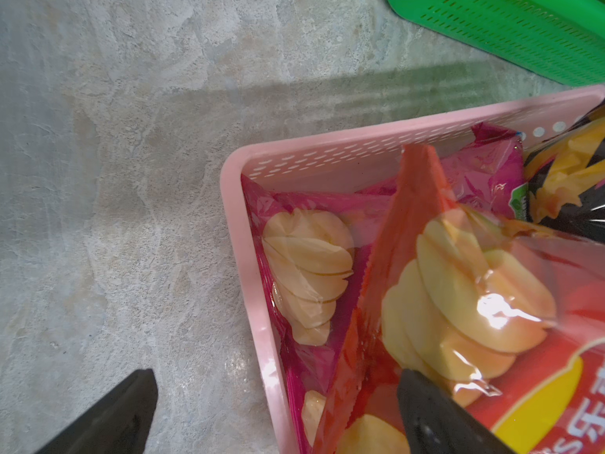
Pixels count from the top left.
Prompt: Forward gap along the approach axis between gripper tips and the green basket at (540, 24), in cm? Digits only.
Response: 21.2

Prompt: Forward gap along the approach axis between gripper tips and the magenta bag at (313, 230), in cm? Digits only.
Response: 6.6

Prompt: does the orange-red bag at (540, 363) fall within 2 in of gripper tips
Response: No.

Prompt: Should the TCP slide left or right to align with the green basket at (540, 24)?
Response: right

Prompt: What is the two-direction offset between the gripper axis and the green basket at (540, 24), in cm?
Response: right by 22.4 / up by 13.2

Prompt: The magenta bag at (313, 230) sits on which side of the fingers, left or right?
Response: right

